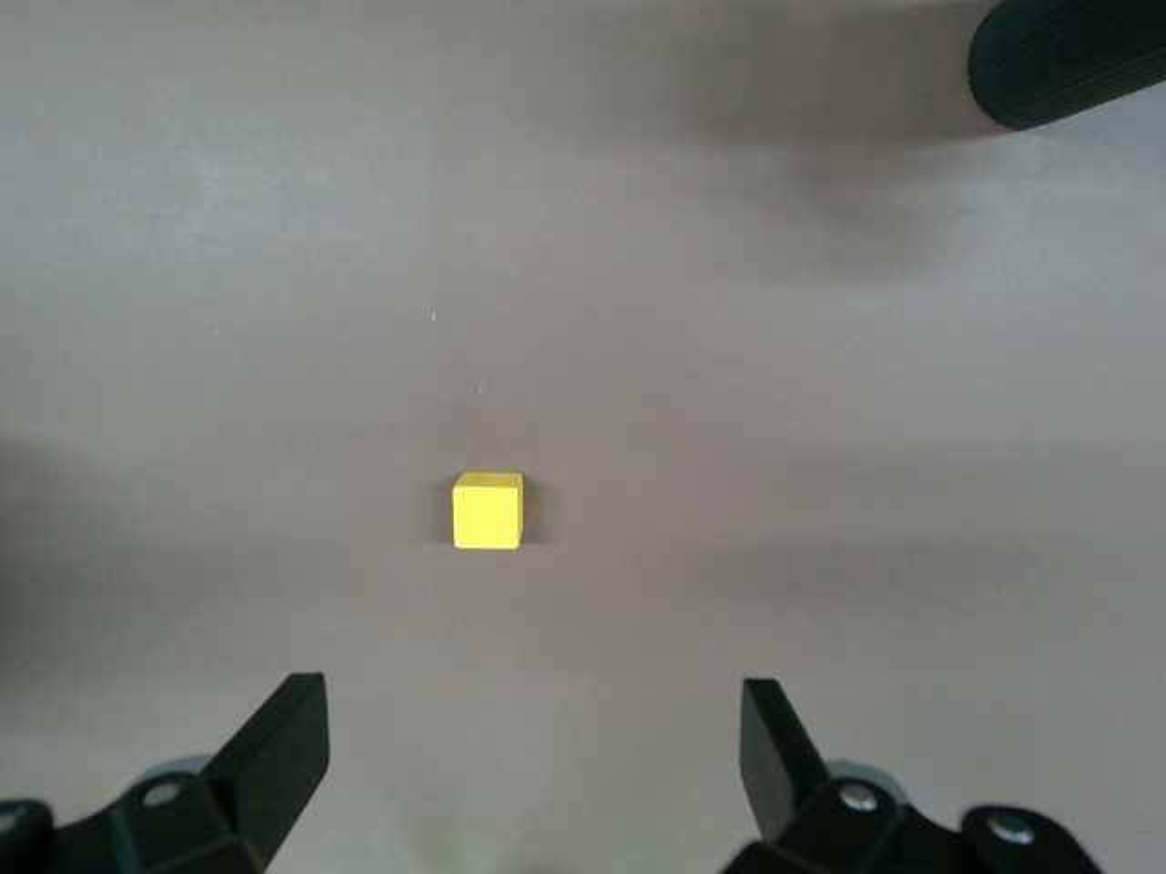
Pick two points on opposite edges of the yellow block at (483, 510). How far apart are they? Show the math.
Physical size ≈ 5.4 cm
Opposite edges: (452, 510), (523, 510)
Size in the image = 523 - 452 = 71 px
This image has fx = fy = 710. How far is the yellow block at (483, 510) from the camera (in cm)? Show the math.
Depth = focal length · physical size / size in the image = 710 · 5.4 / 71 = 54.0 cm
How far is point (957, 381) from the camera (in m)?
0.57
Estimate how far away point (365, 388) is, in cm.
56.8
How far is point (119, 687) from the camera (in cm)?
61.7
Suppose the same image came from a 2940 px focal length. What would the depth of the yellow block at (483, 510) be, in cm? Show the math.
Depth = focal length · physical size / size in the image = 2940 · 5.4 / 71 = 223.6 cm
